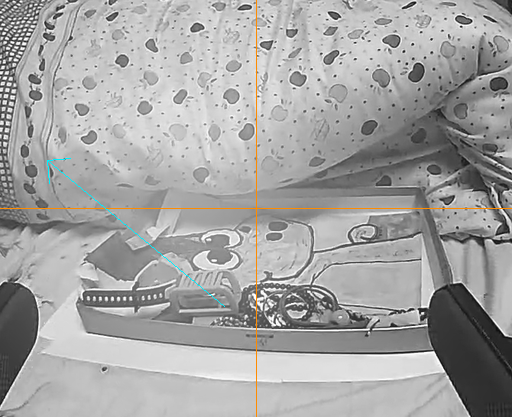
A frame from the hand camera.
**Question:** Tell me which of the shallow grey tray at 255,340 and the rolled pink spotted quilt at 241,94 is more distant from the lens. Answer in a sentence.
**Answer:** The rolled pink spotted quilt is farther.

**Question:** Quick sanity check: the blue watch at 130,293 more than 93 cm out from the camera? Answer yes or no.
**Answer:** no

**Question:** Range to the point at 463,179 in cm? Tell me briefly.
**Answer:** Looks like 53.8 cm.

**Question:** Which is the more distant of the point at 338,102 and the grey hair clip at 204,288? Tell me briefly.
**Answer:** Looks like the point at 338,102.

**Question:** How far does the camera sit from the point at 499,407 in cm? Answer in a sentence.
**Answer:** The camera is 7.6 cm from the point at 499,407.

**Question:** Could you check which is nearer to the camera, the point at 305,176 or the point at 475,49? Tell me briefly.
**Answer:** Going with the point at 475,49.

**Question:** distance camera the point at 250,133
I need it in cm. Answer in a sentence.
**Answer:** The camera is 50.6 cm from the point at 250,133.

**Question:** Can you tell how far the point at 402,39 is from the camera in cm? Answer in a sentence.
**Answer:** That's 46.4 cm.

